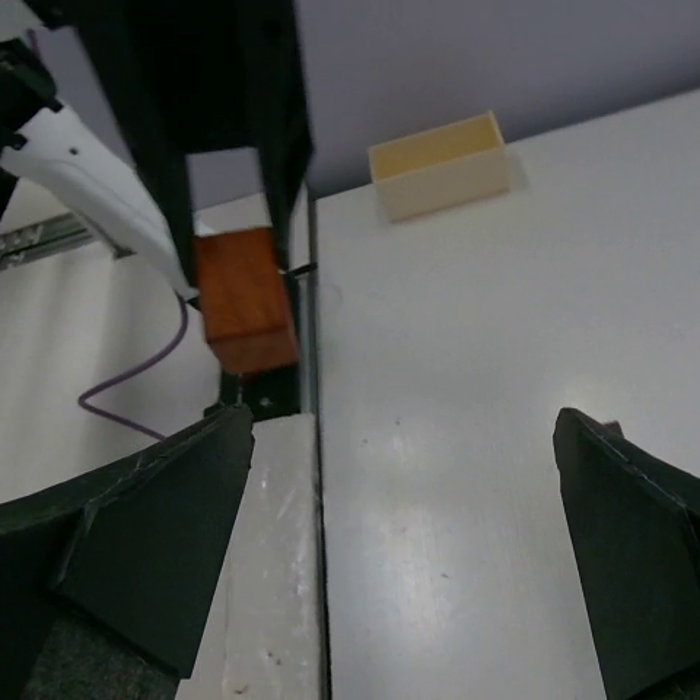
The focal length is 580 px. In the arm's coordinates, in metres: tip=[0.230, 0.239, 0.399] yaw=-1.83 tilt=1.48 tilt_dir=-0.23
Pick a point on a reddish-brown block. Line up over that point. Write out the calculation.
Reddish-brown block: pixel (251, 336)
Spot straight below the gripper: (534, 635)
Error right in the picture ≈ -0.061 m
Error up in the picture ≈ 0.048 m
Picture right, in the arm's axes = (cos(yaw), sin(yaw)) = (cos(-1.83), sin(-1.83)) = (-0.256, -0.967)
Picture up, in the arm's axes = (-sin(yaw), cos(yaw)) = (0.967, -0.256)
Move = error right · picture right + error up · picture up = -0.061 · (-0.256, -0.967) + 0.048 · (0.967, -0.256) = (0.062, 0.047) m
New position = tip + move = (0.230, 0.239) + (0.062, 0.047) = (0.292, 0.286) m
Length of the move = √(0.062² + 0.047²) = 0.078 m
Already lined up (within 0.02 m)? 0.078 ≥ 0.02, so no
